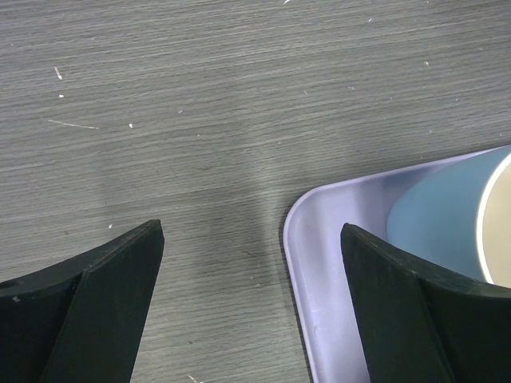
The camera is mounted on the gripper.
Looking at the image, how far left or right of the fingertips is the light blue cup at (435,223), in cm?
right: 9 cm
